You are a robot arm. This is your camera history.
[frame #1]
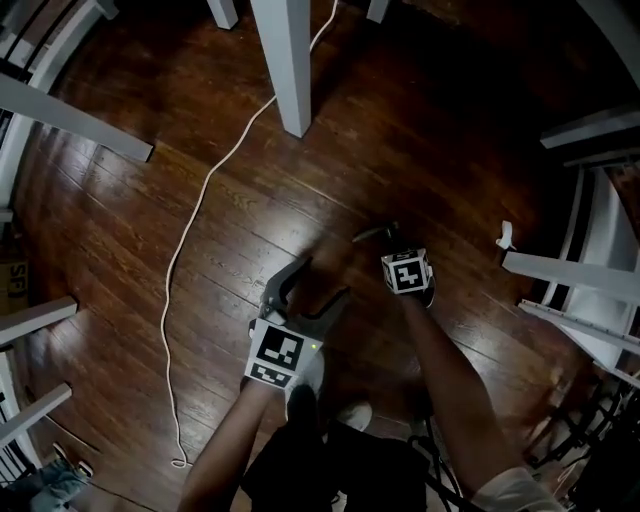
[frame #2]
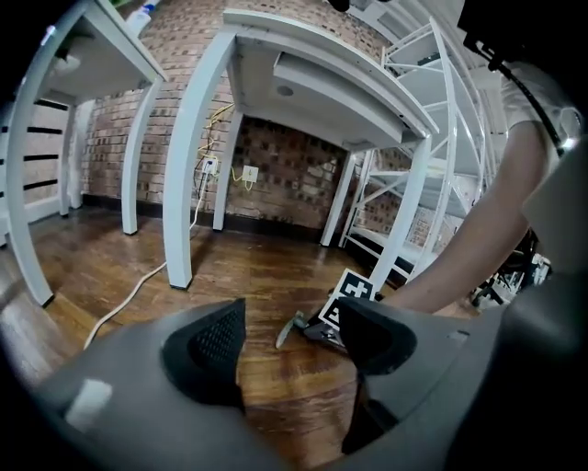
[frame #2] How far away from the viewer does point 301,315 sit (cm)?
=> 34.1
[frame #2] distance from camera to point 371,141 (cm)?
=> 49.9
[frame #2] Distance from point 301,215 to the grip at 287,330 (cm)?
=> 73.7
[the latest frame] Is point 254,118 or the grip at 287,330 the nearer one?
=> grip at 287,330
